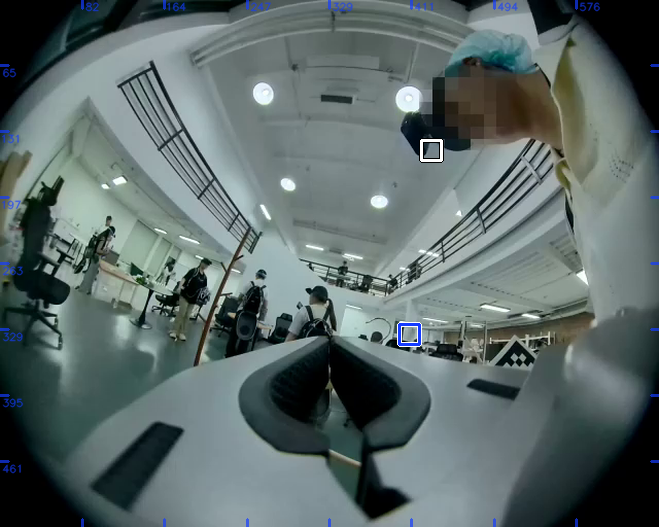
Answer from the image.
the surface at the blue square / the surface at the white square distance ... 5.09 m
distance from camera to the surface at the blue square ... 3.84 m
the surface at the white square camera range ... 3.20 m
